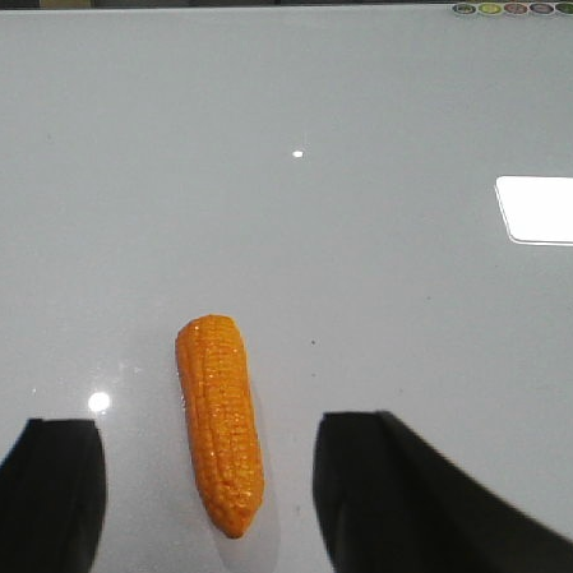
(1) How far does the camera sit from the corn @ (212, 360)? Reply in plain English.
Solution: 37.5 cm.
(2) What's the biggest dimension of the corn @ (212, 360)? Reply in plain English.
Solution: Probably 13.0 cm.
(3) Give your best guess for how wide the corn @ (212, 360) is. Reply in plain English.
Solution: 3.8 cm or so.
